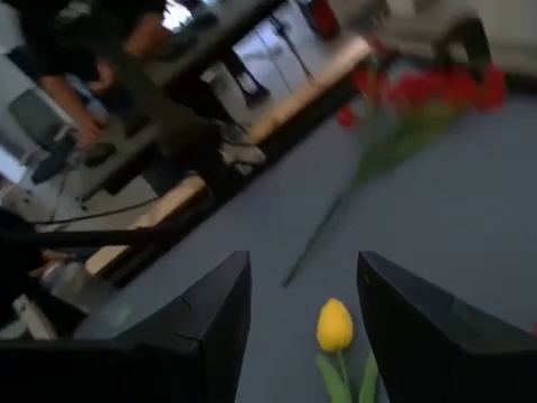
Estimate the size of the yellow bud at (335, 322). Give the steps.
Physical size ≈ 4.8 cm
Edge pixels: (335, 299), (335, 352)
Apparent size = 352 − 299 = 53 px
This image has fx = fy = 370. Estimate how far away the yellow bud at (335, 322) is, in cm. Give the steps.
Distance from the camera = focal length × physical size ÷ apparent size = 370 × 4.8 ÷ 53 = 33.5 cm
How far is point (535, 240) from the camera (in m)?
0.311
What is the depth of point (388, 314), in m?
0.085
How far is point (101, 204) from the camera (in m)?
0.913
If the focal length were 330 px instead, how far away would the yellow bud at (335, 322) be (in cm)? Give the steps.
Distance from the camera = focal length × physical size ÷ apparent size = 330 × 4.8 ÷ 53 = 29.9 cm
